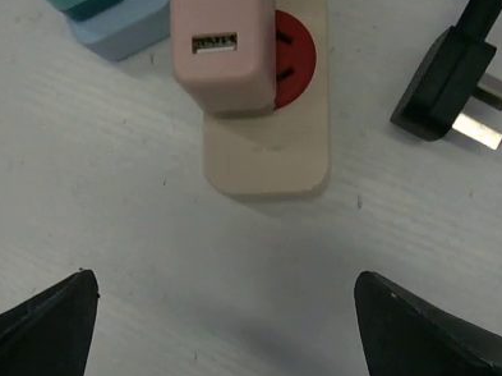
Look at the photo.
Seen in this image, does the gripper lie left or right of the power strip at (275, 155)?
left
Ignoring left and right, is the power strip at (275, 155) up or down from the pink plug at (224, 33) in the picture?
down
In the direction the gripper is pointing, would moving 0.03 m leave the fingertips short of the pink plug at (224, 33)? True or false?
true
